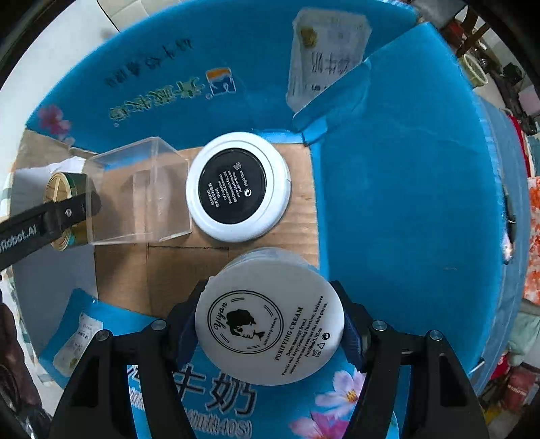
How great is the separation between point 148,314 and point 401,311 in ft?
0.688

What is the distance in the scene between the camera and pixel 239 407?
100mm

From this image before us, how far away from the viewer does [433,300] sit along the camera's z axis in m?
0.069

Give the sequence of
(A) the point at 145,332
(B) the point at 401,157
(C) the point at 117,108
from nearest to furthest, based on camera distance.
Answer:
(A) the point at 145,332 < (B) the point at 401,157 < (C) the point at 117,108

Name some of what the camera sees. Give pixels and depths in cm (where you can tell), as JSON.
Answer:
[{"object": "white cream jar", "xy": [270, 324], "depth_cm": 7.9}, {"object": "clear case", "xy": [135, 192]}, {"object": "opened blue cardboard box", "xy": [388, 203], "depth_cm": 9.6}, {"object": "black-topped jar", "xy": [238, 186], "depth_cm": 12.5}]

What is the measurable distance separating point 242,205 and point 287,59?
0.302 feet

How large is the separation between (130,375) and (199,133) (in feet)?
0.657

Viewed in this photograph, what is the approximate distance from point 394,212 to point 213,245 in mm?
131

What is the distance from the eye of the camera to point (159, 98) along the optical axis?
0.346 feet

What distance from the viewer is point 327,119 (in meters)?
0.124

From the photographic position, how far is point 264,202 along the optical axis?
0.123 m

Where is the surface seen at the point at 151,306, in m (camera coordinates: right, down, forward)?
(-0.113, 0.074, 0.169)

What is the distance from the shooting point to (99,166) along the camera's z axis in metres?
0.160

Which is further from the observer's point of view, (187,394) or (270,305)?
(187,394)

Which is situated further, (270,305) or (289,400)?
(289,400)

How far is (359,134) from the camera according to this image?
0.352ft

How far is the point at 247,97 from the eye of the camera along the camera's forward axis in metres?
0.113

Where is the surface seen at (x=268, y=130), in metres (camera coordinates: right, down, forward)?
(0.001, -0.074, 0.144)
